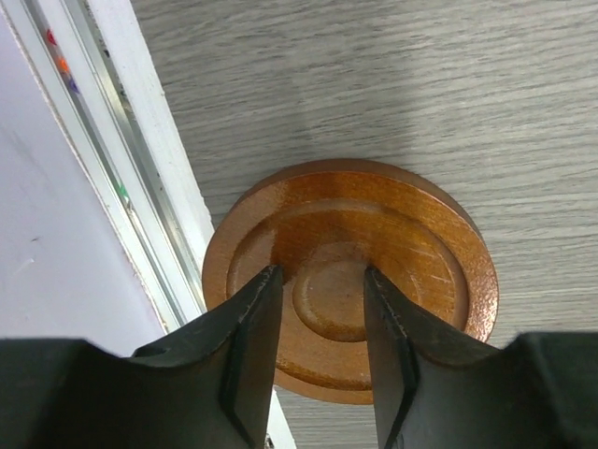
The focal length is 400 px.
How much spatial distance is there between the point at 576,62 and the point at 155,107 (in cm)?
13.2

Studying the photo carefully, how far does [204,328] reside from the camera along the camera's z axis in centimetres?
8.8

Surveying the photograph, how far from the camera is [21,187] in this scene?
179 millimetres

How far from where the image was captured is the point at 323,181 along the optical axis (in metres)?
0.131

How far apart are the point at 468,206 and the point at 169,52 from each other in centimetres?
10.8

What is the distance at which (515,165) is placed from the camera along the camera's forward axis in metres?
0.124

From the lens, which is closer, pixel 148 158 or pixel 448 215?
pixel 448 215

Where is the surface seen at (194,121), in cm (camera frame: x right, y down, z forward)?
(-3.4, -3.4, 13.8)

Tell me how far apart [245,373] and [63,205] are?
15.7 cm

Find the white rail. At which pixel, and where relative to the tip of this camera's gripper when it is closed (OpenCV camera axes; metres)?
[152,159], offset (-0.063, -0.043, 0.006)

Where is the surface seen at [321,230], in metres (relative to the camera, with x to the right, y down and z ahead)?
(0.008, 0.002, 0.139)

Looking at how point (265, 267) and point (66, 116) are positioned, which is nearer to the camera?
point (265, 267)

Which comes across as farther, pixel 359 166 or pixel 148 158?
pixel 148 158

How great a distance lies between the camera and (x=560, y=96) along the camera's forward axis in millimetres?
112

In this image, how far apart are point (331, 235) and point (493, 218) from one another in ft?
0.184

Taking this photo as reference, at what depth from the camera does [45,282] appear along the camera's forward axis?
0.607 feet

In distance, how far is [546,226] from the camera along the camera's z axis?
13.1cm

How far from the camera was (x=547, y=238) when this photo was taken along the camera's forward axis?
133mm
